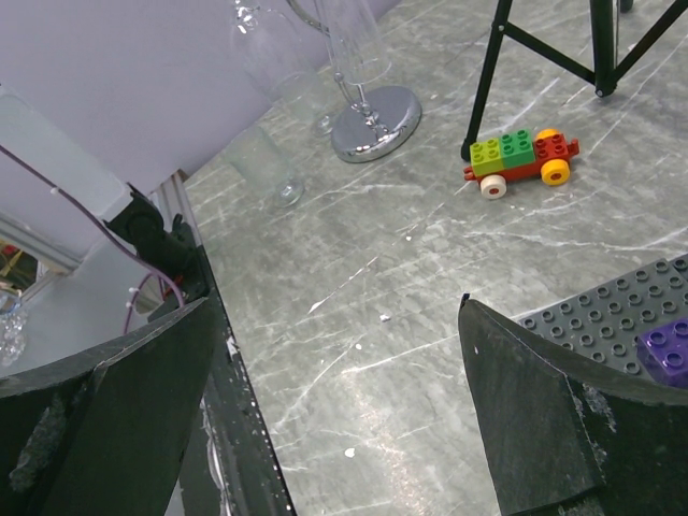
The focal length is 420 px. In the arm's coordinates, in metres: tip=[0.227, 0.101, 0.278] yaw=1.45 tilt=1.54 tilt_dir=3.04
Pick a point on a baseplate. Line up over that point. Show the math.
Baseplate: at (598, 323)
Where the gripper would land: (495, 462)
Gap right in the picture ≈ 0.105 m
Gap up in the picture ≈ 0.092 m
Picture right, in the arm's axes = (cos(yaw), sin(yaw)) = (cos(1.45), sin(1.45)) = (0.121, 0.993)
Picture up, in the arm's axes = (-sin(yaw), cos(yaw)) = (-0.993, 0.121)
Move = gap right * picture right + gap up * picture up = 0.105 * (0.121, 0.993) + 0.092 * (-0.993, 0.121) = (-0.079, 0.115) m
New position = tip + move = (0.227, 0.101) + (-0.079, 0.115) = (0.148, 0.216) m
Distance to move = sqrt((-0.079)^2 + 0.115^2) = 0.140 m
Already lined up (within 0.02 m)? 0.140 >= 0.02, so no
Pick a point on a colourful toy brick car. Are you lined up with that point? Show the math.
Colourful toy brick car: at (512, 156)
Where the gripper would land: (495, 462)
Gap right in the picture ≈ 0.082 m
Gap up in the picture ≈ 0.279 m
Picture right, in the arm's axes = (cos(yaw), sin(yaw)) = (cos(1.45), sin(1.45)) = (0.121, 0.993)
Picture up, in the arm's axes = (-sin(yaw), cos(yaw)) = (-0.993, 0.121)
Move = gap right * picture right + gap up * picture up = 0.082 * (0.121, 0.993) + 0.279 * (-0.993, 0.121) = (-0.267, 0.115) m
New position = tip + move = (0.227, 0.101) + (-0.267, 0.115) = (-0.040, 0.216) m
Distance to move = sqrt((-0.267)^2 + 0.115^2) = 0.291 m
Lined up (within 0.02 m)? 0.291 >= 0.02, so no
